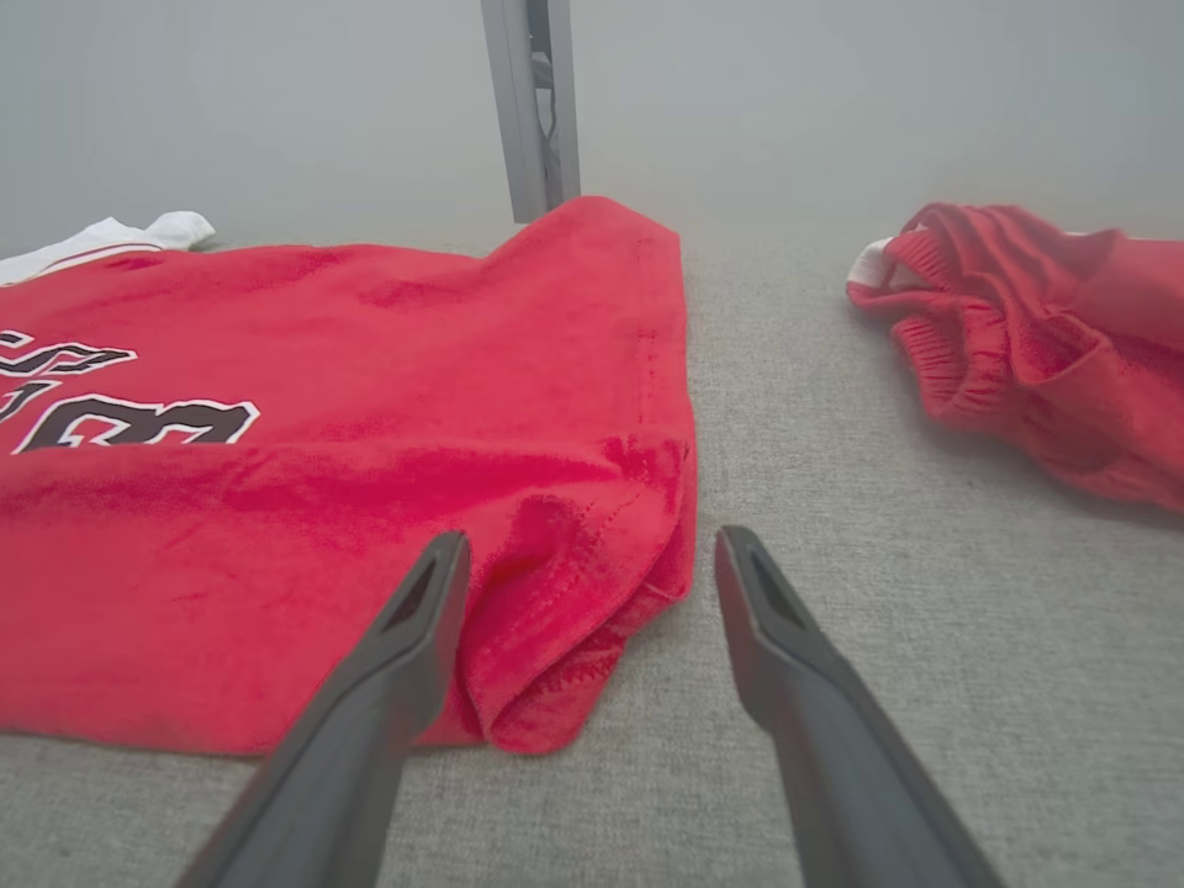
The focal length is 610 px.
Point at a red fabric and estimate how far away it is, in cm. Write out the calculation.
Location: (1161, 359)
Opposite edges: (1097, 492), (1139, 240)
Apparent size = √((1139 − 1097)² + (492 − 240)²) = 255 px
True size ≈ 6.0 cm
Distance from the camera = focal length × true size ÷ apparent size = 610 × 6.0 ÷ 255 = 14.4 cm
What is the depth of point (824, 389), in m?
0.199
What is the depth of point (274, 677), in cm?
13.1
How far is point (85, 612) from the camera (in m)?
0.146
